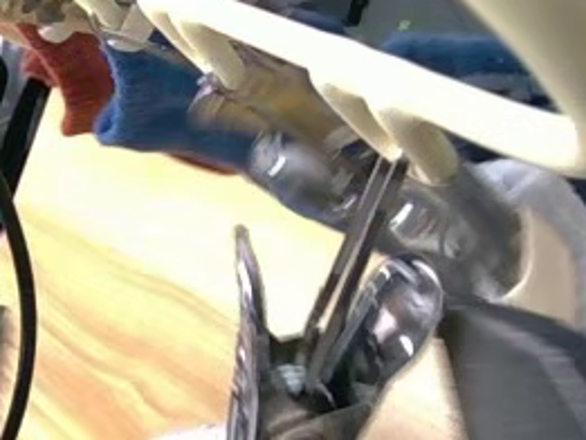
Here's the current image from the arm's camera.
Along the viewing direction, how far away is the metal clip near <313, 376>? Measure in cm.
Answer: 10.6 centimetres
